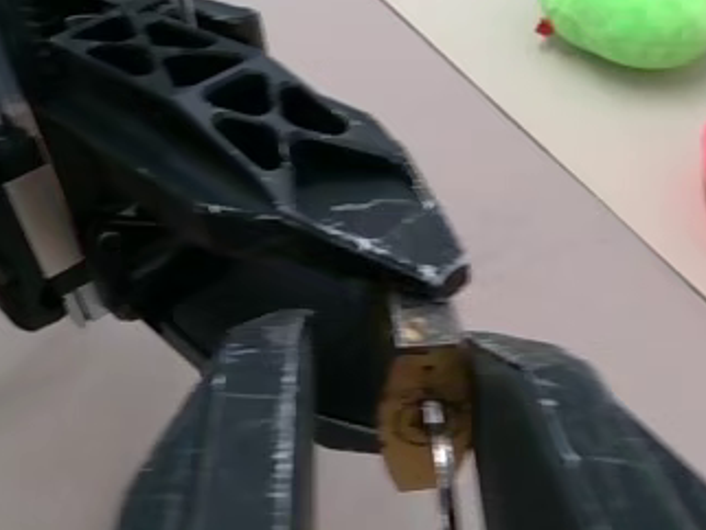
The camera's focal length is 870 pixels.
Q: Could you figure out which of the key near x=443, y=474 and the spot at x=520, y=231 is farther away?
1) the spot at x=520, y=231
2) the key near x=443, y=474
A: 1
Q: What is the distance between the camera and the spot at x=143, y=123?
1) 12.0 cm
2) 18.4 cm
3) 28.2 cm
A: 1
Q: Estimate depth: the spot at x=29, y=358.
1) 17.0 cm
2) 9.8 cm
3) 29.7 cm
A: 3
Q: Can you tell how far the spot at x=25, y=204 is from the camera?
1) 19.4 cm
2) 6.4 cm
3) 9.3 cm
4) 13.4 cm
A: 4
